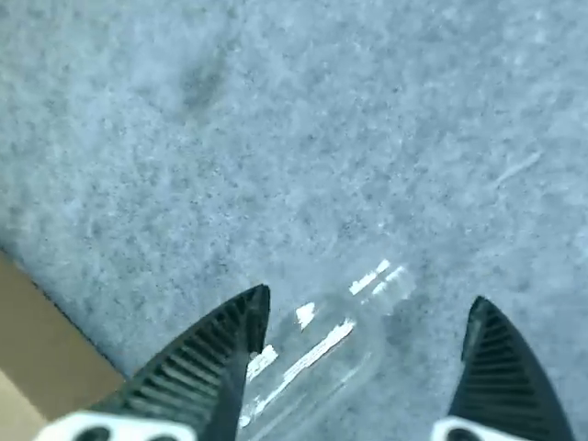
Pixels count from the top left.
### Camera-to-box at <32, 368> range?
149 millimeters

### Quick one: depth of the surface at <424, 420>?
147 millimeters

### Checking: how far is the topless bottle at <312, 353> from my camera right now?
155 millimeters

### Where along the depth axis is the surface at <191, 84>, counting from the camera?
156 millimeters

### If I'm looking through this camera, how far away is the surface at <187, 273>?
164 millimeters

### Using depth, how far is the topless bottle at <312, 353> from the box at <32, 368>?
101 millimeters

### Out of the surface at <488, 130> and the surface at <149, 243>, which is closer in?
The surface at <488, 130>

